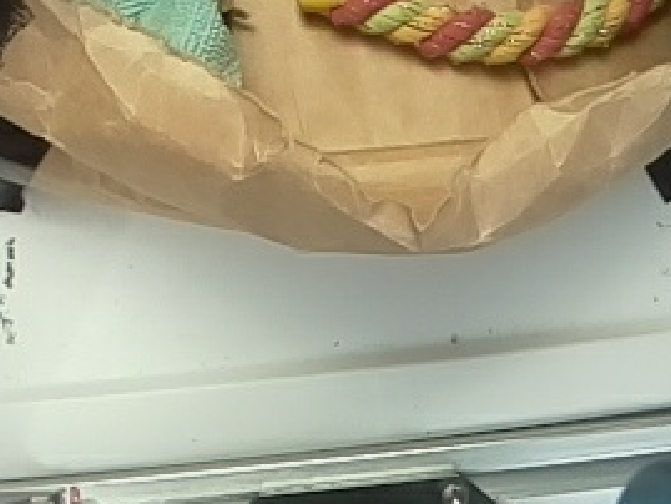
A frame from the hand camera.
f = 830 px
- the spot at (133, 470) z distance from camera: 266 mm.
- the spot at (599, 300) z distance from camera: 276 mm.
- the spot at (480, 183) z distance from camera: 156 mm.
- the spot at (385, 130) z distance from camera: 270 mm.
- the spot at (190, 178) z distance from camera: 164 mm.
